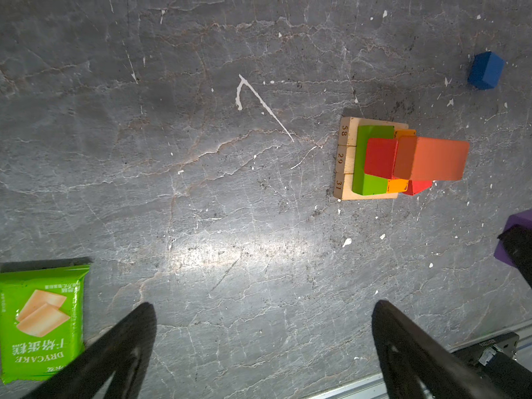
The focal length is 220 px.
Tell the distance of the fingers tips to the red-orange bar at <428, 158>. roughly 6.1in
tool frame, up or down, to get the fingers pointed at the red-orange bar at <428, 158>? up
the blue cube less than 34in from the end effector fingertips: yes
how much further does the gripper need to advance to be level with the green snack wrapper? roughly 1.8in
